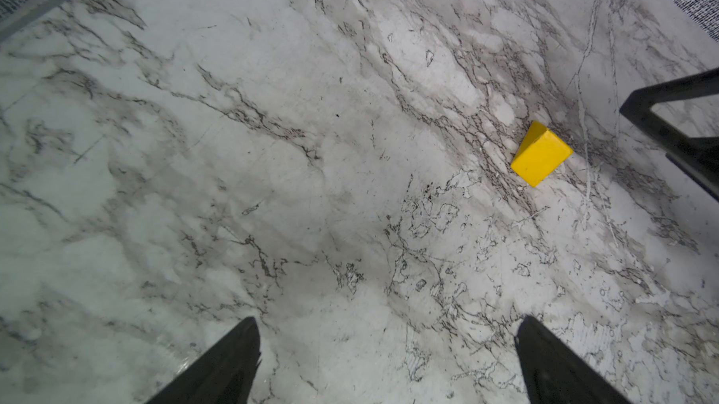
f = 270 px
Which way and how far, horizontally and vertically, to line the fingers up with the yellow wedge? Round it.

0.13 metres to the right, 0.01 metres up

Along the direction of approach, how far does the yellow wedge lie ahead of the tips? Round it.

0.15 metres

